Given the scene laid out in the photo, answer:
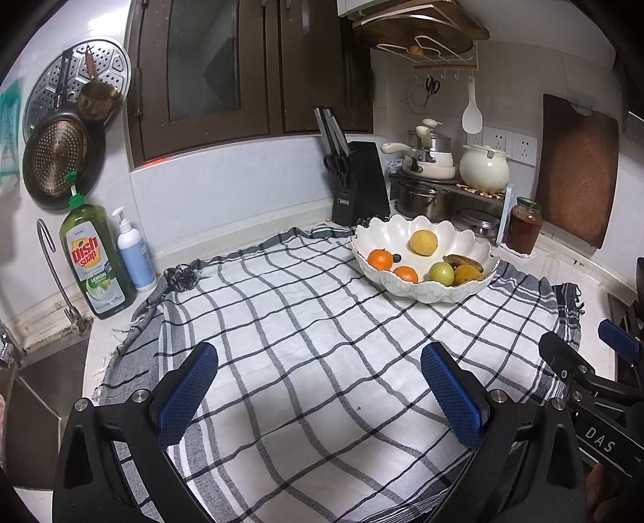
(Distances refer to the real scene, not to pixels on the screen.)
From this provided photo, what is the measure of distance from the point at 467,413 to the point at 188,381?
0.100m

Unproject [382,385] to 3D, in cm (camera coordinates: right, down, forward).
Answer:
(7.3, 13.1, 26.2)

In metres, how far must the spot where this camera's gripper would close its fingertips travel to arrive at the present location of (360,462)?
0.161

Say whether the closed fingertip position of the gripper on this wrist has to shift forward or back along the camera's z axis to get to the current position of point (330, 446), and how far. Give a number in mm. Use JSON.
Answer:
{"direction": "forward", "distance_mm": 71}

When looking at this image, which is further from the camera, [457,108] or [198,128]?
[457,108]

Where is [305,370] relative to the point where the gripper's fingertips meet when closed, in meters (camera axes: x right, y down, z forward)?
(-0.016, 0.084, 0.156)

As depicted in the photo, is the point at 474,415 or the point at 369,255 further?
the point at 369,255

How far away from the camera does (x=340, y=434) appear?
212 millimetres

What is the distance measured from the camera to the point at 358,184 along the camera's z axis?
1.972 ft

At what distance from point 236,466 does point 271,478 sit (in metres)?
0.037

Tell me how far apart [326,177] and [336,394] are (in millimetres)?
597

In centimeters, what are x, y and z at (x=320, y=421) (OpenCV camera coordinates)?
(0.1, 15.5, 22.8)

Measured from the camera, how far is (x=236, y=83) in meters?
0.476

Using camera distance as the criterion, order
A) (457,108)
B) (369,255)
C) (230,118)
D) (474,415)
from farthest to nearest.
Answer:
(457,108), (230,118), (369,255), (474,415)

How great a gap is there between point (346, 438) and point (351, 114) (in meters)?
0.862

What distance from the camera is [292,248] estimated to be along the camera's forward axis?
0.566 m

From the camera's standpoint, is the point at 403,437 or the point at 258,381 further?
the point at 258,381

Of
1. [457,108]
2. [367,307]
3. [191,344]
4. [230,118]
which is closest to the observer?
[191,344]

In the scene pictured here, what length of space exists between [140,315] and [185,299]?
0.316 feet

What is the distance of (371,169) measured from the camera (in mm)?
605

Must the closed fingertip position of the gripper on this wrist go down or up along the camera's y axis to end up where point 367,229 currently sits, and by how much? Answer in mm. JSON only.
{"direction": "up", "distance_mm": 127}

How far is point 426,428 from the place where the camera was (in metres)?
0.207

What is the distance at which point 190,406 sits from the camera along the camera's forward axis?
0.248 feet

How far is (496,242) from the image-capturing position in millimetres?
542

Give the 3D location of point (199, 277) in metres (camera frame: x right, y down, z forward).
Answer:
(-0.248, 0.009, 0.472)

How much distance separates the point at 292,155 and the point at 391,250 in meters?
0.349

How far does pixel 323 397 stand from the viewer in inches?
9.97
